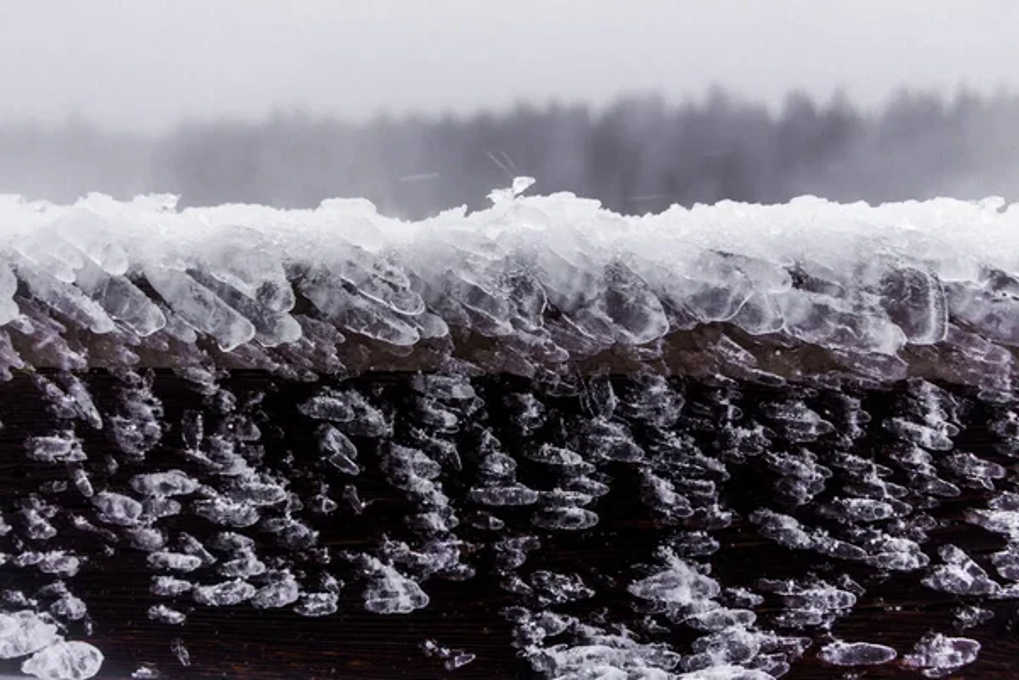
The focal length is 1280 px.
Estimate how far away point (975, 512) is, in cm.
43.6
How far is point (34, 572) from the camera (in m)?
0.459
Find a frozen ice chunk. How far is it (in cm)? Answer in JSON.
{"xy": [201, 306], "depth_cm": 41.4}
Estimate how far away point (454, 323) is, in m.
0.418
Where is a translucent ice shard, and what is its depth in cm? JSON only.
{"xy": [856, 653], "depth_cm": 45.0}
